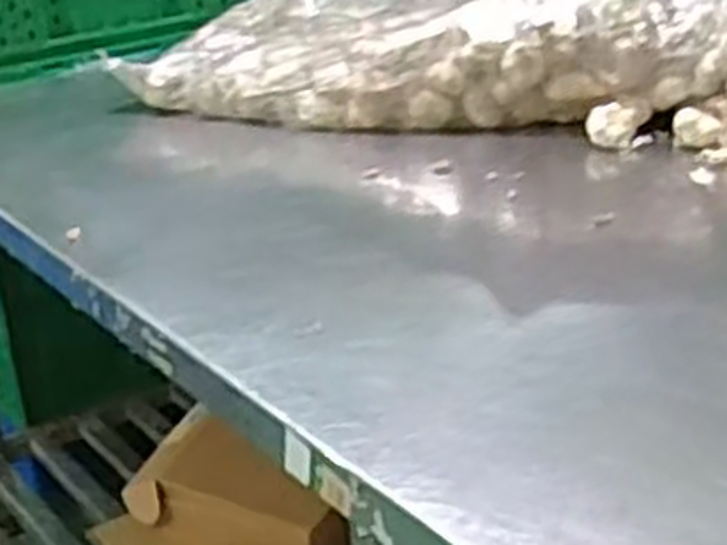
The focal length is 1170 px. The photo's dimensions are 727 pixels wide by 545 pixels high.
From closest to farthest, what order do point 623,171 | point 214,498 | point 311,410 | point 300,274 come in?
1. point 311,410
2. point 300,274
3. point 623,171
4. point 214,498

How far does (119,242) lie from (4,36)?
28.95 inches

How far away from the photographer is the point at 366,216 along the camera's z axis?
1.44 metres

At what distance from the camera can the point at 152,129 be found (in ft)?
5.61

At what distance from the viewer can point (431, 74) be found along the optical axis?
1.57 metres

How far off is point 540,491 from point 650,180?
74.5 centimetres

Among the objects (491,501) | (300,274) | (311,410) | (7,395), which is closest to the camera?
(491,501)

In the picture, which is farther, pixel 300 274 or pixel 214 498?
pixel 214 498

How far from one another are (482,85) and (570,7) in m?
0.15

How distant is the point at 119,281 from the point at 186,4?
0.95m

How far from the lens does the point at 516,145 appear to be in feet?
5.09

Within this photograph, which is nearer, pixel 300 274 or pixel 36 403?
pixel 300 274

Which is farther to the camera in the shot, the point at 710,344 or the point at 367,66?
the point at 367,66

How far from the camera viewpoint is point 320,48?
1640 millimetres

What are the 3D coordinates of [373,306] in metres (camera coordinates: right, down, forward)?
(0.009, 0.033, 1.126)

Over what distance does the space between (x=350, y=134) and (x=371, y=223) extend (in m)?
0.23

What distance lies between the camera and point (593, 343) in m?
1.04

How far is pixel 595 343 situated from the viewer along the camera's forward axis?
1042 millimetres

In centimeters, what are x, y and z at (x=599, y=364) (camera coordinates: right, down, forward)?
(20.6, 8.0, 101.5)

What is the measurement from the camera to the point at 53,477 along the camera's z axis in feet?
6.51

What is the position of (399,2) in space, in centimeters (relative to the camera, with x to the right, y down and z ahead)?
(5.2, -38.5, 170.5)

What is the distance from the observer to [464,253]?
1.29 metres

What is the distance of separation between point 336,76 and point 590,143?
0.35 meters
